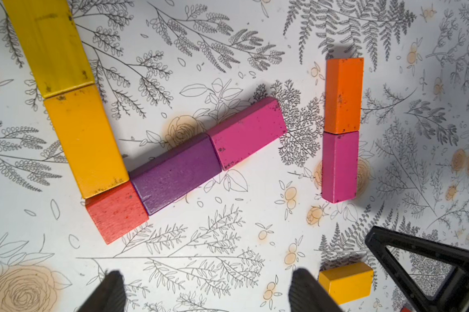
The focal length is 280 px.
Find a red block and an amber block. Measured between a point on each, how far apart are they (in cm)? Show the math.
Red block: at (117, 211), depth ≈ 17.7 cm
Amber block: at (86, 141), depth ≈ 16.3 cm
Gap across the image ≈ 4.5 cm
Depth gap = 17.7 − 16.3 = 1.4 cm
Straight-line distance = √(gap across the image² + depth gap²) = √(4.5² + 1.4²) = 4.7 cm
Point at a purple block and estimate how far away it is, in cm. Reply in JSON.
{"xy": [176, 173], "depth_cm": 18.9}
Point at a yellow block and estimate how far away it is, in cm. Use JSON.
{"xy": [45, 31], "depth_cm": 14.7}
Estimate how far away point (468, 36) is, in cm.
31.3
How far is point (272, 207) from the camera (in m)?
0.243
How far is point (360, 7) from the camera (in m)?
0.246
